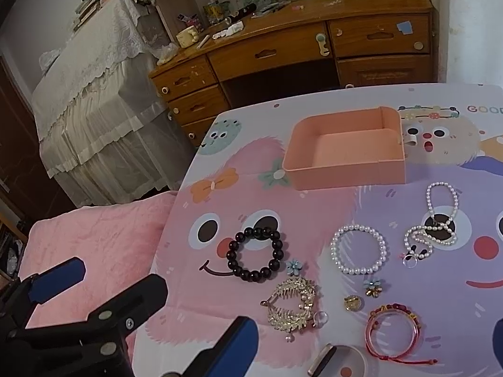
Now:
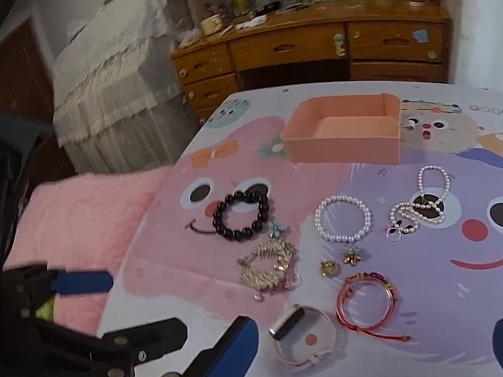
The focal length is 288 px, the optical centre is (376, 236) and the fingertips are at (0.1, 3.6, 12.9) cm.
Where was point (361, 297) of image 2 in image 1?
[387, 328]
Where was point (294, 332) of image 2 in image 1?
[329, 368]
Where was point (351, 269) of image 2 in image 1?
[373, 301]
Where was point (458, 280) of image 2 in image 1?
[475, 301]
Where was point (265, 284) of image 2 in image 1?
[294, 326]
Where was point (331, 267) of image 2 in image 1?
[354, 301]
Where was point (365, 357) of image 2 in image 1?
out of view
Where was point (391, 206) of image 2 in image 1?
[404, 231]
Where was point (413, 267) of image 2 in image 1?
[432, 293]
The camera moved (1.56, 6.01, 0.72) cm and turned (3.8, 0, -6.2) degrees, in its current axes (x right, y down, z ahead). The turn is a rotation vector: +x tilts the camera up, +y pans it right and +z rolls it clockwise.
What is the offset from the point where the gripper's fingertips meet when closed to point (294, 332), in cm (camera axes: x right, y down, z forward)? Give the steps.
In image 1: (329, 368)
Lens distortion: too large to triangulate
Depth ≈ 28.1 cm
Right of the camera ≈ -8.5 cm
Down from the camera ≈ 10.1 cm
From the fingertips = (right, down, depth) - fingertips = (-8.5, 10.1, 28.1) - (0.1, 3.6, 12.9) = (-8.6, 6.5, 15.2) cm
Between the fingers? no
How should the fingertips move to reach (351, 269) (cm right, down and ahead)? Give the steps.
In image 1: (373, 301)
Lens distortion: small
Without the rotation = (373, 301) rotated by (-3.8, 0, 6.2) degrees = (365, 321)
Disparity in y = 321 - 269 = 52 px
Pixels from centre = 321 - 236 = 85 px
Depth = (focal length × move down - pixels from centre × move ahead) / disparity = (288 × 6.01 - 85 × 0.72) / 52 = (1730.88 - 61.2) / 52 = 1669.68 / 52 = 32.1 cm
Right of the camera = (x - centre x) × depth / focal length = (351 - 376) × 32.1 / 288 = -2.8 cm
Down from the camera = (y - centre y) × depth / focal length = (269 - 236) × 32.1 / 288 = 3.7 cm
From the fingertips = (right, down, depth) - fingertips = (-2.8, 3.7, 32.1) - (0.1, 3.6, 12.9) = (-2.9, 0.1, 19.2) cm
Between the fingers? no
